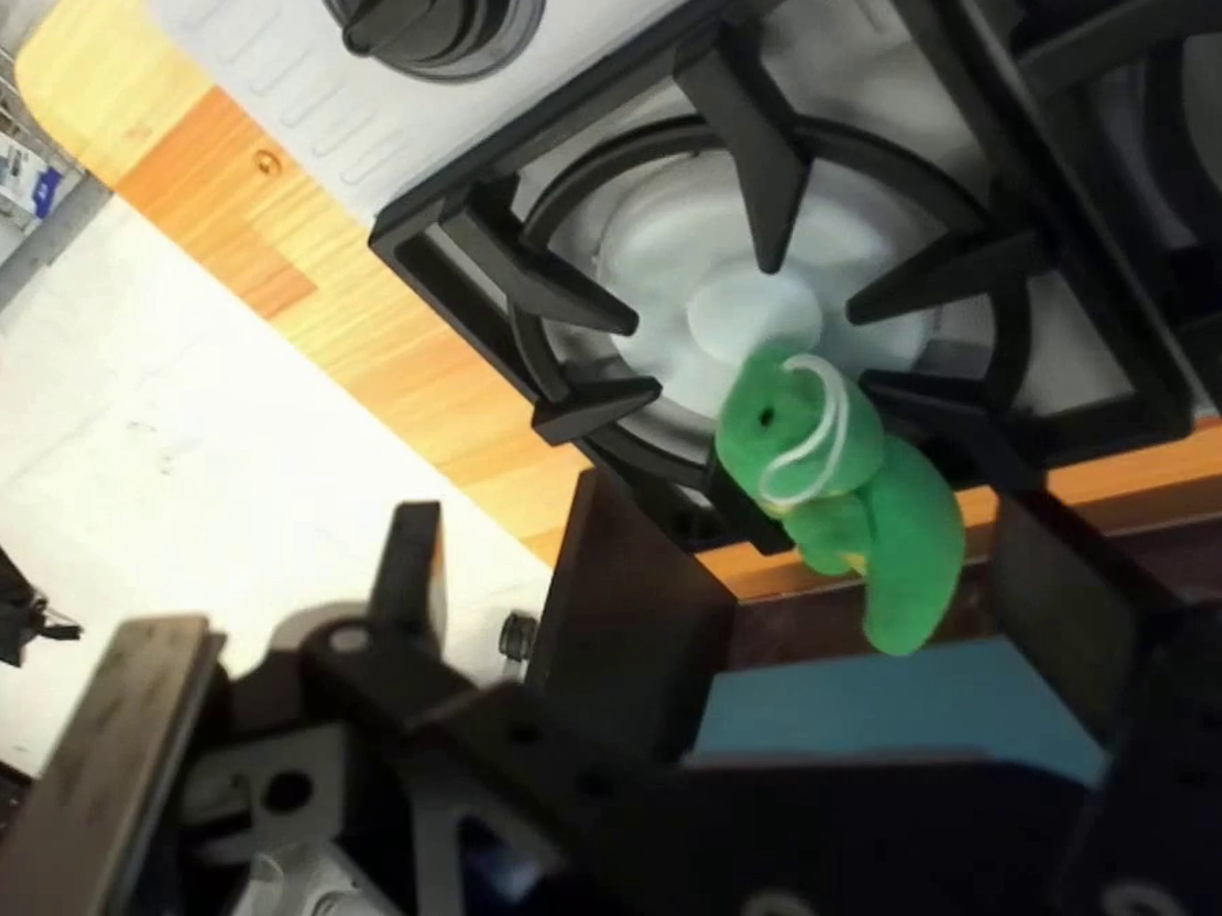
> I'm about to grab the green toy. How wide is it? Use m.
around 0.031 m
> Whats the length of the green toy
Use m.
around 0.067 m
